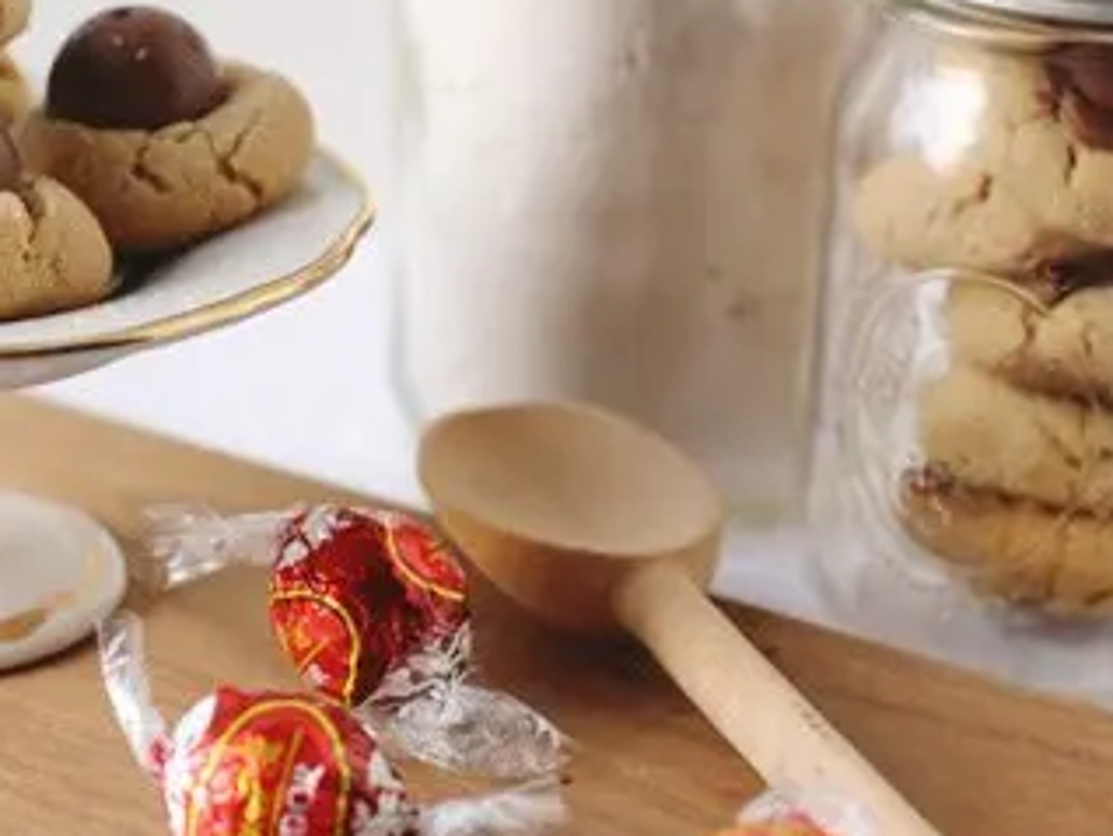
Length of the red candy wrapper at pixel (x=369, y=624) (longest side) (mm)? 72
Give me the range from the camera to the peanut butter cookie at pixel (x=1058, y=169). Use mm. 714
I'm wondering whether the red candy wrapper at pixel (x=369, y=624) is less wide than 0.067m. Yep.
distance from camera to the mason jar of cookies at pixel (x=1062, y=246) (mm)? 717
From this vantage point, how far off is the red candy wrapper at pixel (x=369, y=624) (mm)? 695
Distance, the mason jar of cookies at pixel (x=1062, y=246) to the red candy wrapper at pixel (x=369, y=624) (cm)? 12.8
